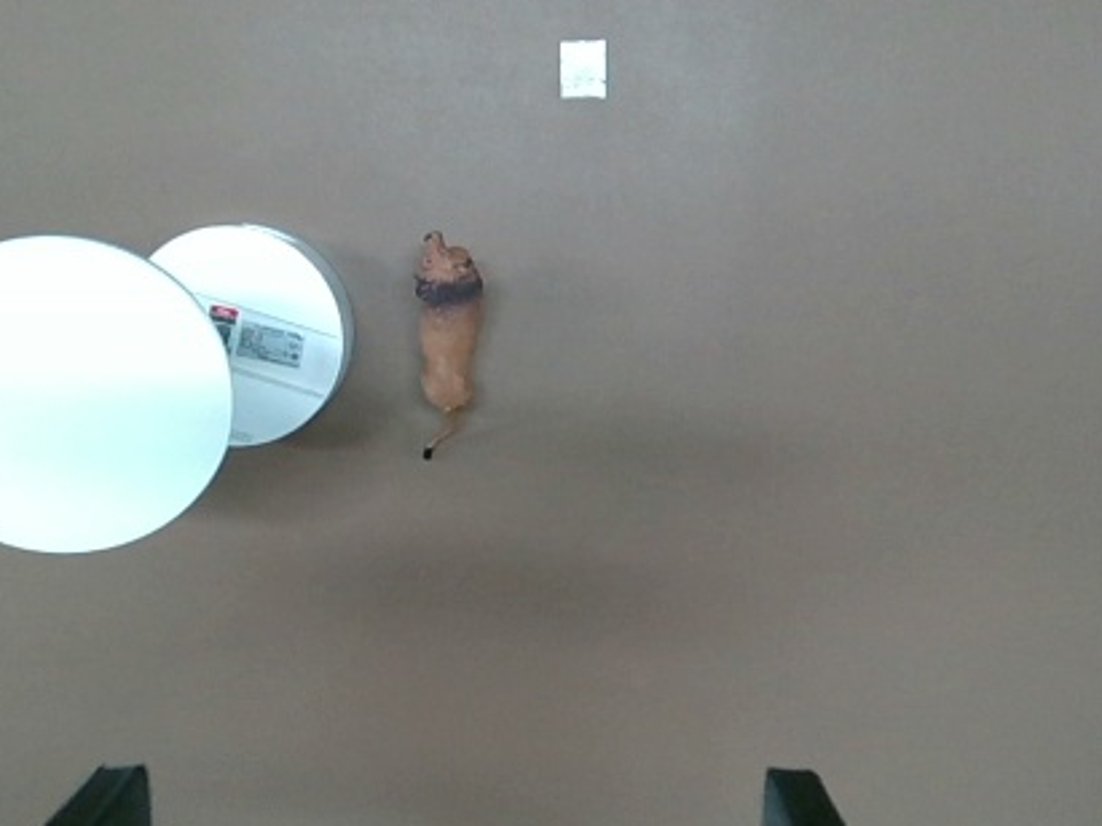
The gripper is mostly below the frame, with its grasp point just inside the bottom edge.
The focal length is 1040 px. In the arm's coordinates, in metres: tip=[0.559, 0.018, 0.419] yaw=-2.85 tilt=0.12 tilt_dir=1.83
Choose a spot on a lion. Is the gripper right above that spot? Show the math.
Lion: pixel (443, 344)
Spot straight below the gripper: (509, 355)
Offset right in the picture ≈ -0.032 m
Offset up in the picture ≈ 0.015 m
Picture right, in the arm's axes = (cos(yaw), sin(yaw)) = (cos(-2.85), sin(-2.85)) = (-0.958, -0.287)
Picture up, in the arm's axes = (-sin(yaw), cos(yaw)) = (0.287, -0.958)
Move = offset right · picture right + offset up · picture up = -0.032 · (-0.958, -0.287) + 0.015 · (0.287, -0.958) = (0.035, -0.005) m
New position = tip + move = (0.559, 0.018) + (0.035, -0.005) = (0.594, 0.013) m
Length of the move = √(0.035² + (-0.005)²) = 0.035 m
Lined up (within 0.02 m)? 0.035 ≥ 0.02, so no
